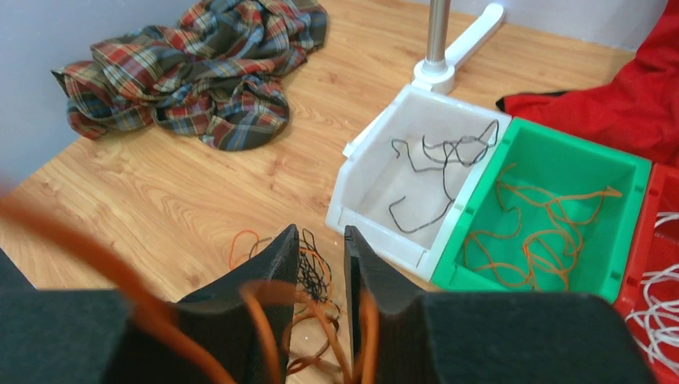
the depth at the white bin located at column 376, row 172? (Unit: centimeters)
40.4

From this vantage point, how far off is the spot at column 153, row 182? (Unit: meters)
0.469

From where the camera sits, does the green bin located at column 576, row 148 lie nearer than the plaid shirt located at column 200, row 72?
Yes.

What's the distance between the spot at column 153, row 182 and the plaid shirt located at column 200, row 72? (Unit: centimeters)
16.4

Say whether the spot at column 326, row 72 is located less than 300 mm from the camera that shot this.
No.

